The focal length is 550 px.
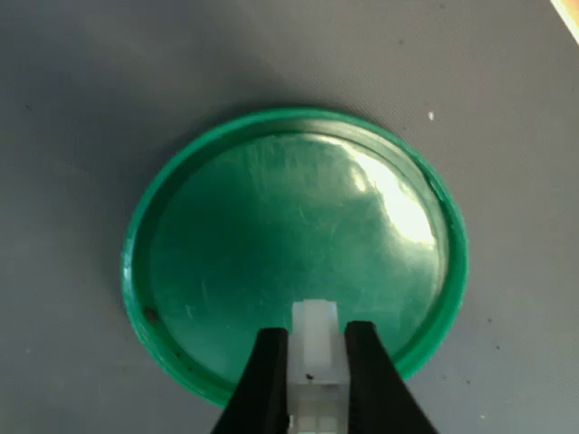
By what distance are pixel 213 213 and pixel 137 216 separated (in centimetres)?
1.8

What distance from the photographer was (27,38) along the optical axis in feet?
0.388

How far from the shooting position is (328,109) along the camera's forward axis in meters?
0.128

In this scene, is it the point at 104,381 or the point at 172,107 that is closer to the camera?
the point at 172,107

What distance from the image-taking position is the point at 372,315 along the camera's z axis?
0.489 ft

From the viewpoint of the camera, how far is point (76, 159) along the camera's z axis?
0.423ft

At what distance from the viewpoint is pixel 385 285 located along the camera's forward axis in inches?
5.73

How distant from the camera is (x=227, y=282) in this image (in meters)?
0.143

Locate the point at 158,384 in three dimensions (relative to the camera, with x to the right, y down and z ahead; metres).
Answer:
(-0.037, 0.047, 0.155)

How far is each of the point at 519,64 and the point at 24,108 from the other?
0.369 feet

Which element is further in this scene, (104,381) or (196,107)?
(104,381)

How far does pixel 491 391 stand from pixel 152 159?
0.118 m

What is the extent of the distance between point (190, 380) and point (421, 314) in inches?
2.57

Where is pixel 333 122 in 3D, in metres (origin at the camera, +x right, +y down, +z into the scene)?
(0.010, -0.022, 0.128)

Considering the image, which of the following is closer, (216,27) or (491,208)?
(216,27)

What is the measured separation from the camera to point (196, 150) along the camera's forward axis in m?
0.128

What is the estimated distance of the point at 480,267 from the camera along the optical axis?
0.147 meters

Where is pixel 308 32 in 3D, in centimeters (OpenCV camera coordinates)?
(0.4, -4.1, 12.2)

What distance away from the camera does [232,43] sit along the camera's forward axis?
4.79 inches

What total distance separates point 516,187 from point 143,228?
93 mm
